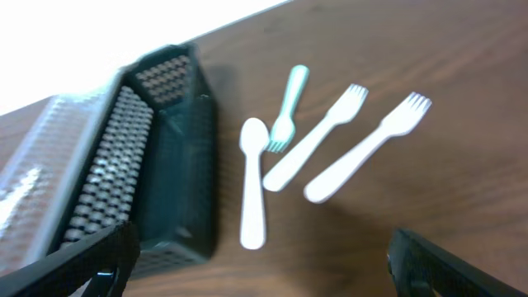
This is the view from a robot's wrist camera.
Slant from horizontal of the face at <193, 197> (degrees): 81°
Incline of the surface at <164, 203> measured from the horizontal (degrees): 1°
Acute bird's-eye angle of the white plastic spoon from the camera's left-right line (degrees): 87°
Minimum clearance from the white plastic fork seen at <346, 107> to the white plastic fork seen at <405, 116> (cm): 2.3 cm
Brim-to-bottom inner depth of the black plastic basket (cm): 8.2 cm
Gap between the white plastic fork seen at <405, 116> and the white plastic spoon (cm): 4.2 cm
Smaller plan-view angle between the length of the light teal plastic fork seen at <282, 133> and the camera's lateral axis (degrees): 73°
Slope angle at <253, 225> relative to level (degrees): 1°
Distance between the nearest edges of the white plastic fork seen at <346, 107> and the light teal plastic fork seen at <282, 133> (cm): 1.3 cm
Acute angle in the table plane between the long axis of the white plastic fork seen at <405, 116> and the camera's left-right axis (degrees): 36°
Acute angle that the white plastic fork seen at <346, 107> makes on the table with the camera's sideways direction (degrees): 44°
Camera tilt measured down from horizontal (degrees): 47°
